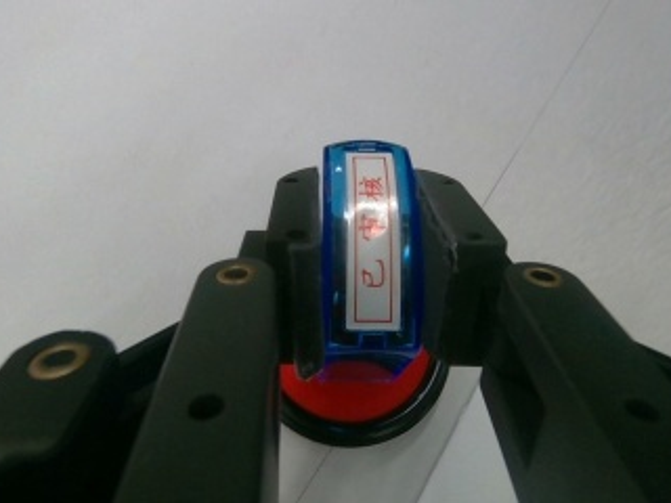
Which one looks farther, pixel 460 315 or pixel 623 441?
pixel 460 315

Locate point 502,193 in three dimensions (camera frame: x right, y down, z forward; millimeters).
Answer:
(71, -25, 194)

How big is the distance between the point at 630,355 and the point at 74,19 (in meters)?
0.264

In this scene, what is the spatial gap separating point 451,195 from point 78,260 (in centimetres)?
13.9

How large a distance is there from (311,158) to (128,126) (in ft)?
0.262

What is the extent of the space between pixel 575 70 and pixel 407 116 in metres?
0.097

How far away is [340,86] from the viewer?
0.702 ft

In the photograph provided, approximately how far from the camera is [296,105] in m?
0.207

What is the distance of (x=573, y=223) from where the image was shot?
0.191 meters

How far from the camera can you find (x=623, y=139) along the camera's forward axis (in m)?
0.213

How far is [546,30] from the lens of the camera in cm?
24.3

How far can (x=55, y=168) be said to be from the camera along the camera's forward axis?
0.183 m

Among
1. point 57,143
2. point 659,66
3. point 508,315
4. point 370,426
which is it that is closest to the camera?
point 508,315

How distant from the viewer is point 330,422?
13.7cm

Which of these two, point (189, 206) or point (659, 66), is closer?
point (189, 206)

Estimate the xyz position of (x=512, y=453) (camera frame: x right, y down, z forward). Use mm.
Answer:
(29, 34, 75)

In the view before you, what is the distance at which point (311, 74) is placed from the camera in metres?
0.216
